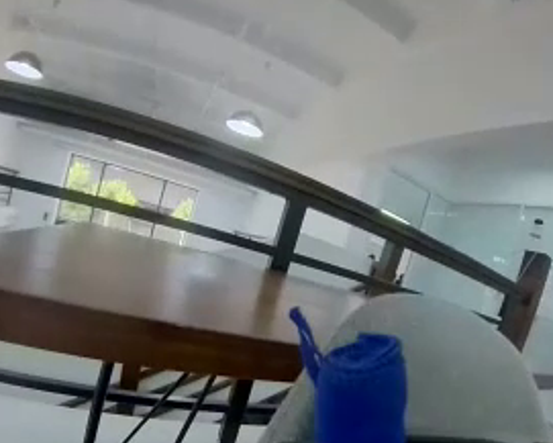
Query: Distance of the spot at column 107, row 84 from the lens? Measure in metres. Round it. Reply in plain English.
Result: The spot at column 107, row 84 sits about 5.7 metres away.
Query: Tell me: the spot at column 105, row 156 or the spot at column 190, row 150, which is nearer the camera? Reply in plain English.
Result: The spot at column 190, row 150, I think.
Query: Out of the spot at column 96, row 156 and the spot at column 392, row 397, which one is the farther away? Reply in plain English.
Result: The spot at column 96, row 156 is further away.
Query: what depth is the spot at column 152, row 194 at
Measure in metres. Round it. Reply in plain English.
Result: Its depth is about 7.1 metres.
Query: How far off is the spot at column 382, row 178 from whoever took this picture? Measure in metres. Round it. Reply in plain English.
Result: Estimated at 4.0 metres.
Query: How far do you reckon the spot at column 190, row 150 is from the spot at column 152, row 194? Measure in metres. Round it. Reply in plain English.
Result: I'd say 6.8 metres.
